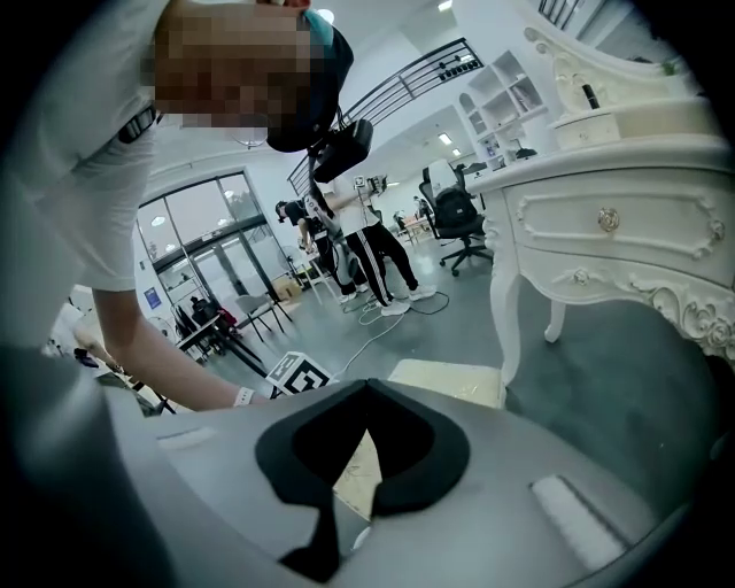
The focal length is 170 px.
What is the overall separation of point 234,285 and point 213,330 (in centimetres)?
379.2

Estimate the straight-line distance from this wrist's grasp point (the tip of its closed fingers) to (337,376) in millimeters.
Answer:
1166

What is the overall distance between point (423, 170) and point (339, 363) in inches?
86.47

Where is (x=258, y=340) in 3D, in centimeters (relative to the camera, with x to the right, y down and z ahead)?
(-180.9, 81.2, 256.6)

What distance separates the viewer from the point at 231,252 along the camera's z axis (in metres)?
4.007

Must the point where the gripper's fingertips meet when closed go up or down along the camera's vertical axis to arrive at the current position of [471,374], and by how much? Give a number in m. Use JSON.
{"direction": "down", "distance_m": 0.118}

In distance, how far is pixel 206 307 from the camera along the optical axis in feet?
8.661

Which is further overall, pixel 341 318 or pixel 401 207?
pixel 401 207

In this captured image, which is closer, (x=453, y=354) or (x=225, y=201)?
(x=453, y=354)

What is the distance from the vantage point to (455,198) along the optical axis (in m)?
1.535

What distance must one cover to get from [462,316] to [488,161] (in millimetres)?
1984

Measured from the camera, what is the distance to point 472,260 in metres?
1.755

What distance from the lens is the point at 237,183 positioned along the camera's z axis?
13.420 feet

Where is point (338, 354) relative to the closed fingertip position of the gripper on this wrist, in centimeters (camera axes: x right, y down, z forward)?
(-23.6, 45.7, 125.5)

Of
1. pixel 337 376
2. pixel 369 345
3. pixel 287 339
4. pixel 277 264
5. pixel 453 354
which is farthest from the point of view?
pixel 277 264

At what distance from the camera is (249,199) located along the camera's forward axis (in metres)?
4.384

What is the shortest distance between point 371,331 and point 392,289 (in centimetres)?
75.7

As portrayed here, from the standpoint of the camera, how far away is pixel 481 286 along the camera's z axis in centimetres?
126.8

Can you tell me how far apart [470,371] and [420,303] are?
1208 mm

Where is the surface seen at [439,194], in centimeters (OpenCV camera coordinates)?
(74.5, -101.8, 162.0)

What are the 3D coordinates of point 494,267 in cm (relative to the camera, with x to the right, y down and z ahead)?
(32.6, -6.4, 39.1)

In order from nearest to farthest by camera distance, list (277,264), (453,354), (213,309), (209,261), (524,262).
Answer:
(524,262) → (453,354) → (213,309) → (209,261) → (277,264)

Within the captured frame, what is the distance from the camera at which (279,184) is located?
4809mm

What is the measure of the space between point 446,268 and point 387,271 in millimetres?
1122

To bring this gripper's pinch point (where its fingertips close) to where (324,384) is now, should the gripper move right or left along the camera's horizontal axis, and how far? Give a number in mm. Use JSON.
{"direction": "left", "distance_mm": 60}

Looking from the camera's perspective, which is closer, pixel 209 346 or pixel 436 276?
pixel 436 276

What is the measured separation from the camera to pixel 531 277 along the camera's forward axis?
0.287 metres
